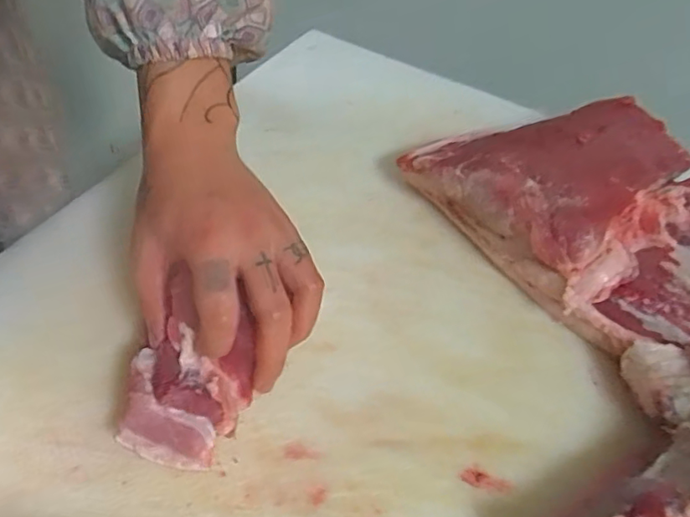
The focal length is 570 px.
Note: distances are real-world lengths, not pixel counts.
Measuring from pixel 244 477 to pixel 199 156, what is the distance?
0.644 ft

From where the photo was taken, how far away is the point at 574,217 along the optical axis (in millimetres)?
431

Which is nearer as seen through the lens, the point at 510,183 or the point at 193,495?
the point at 193,495

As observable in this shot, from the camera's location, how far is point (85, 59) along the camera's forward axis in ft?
3.337

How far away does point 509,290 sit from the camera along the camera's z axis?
0.465m

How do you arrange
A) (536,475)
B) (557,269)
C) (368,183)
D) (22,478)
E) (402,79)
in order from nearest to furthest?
(22,478)
(536,475)
(557,269)
(368,183)
(402,79)

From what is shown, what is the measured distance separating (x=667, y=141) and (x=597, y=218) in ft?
0.596

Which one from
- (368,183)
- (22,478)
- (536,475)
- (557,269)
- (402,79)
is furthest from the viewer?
(402,79)

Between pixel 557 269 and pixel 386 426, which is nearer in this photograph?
pixel 386 426

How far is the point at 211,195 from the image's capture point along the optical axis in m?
0.328

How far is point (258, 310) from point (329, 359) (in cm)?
9.2

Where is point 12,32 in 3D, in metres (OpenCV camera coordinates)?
(-0.256, -0.173, 0.433)

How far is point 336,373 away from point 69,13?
0.922 metres

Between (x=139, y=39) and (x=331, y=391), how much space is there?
0.253 m

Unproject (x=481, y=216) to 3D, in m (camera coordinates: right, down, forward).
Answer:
(0.107, -0.032, 0.475)

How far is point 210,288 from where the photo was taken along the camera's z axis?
1.017ft

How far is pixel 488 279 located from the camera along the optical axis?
0.467 metres

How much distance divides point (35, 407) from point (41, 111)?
26.5cm

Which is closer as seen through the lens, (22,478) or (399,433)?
(22,478)

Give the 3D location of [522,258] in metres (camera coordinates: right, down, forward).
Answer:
(0.134, 0.002, 0.454)

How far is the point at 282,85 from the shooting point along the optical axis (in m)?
0.644

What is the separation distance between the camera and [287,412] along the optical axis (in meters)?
0.364

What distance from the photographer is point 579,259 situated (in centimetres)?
41.7
